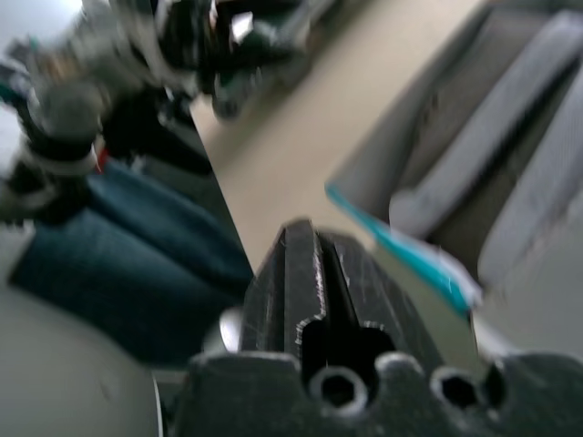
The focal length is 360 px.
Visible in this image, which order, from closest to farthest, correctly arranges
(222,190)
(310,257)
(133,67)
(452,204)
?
(310,257) < (452,204) < (133,67) < (222,190)

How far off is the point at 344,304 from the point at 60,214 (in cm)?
43.2

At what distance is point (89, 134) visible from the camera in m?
0.351

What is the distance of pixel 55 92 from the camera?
306 mm

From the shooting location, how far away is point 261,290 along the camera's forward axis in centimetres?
6.8

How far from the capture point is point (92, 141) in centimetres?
35.8

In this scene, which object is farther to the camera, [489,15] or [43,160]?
[43,160]

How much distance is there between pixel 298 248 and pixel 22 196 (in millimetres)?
406

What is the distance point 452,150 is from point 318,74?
1.008 ft

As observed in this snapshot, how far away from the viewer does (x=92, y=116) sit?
1.121ft

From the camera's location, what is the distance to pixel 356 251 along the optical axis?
0.074m

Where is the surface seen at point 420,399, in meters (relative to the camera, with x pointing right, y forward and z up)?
(0.017, 0.047, -0.024)

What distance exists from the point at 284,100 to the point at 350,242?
458mm

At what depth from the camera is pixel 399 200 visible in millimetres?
239

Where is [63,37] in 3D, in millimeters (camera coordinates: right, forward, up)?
(-195, 309, 156)

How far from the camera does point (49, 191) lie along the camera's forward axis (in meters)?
0.375

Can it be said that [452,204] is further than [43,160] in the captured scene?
No

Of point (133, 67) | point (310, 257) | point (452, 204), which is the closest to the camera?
point (310, 257)

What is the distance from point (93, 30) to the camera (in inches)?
11.97

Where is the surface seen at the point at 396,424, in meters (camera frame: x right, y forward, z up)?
(0.014, 0.046, -0.027)

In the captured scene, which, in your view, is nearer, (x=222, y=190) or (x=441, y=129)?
(x=441, y=129)

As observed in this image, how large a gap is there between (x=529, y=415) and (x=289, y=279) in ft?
0.131
